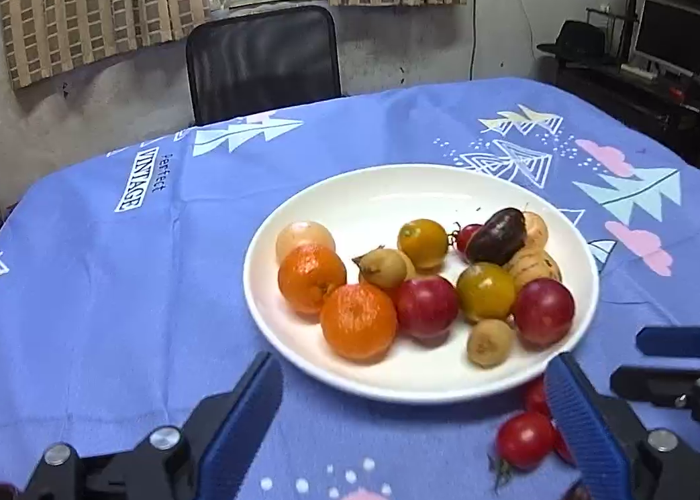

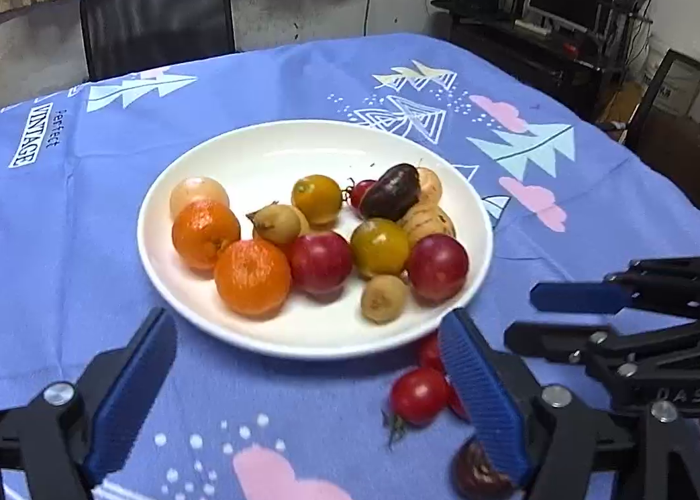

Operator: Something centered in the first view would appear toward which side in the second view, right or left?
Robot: Left.
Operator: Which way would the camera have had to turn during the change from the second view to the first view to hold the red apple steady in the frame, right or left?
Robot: Right.
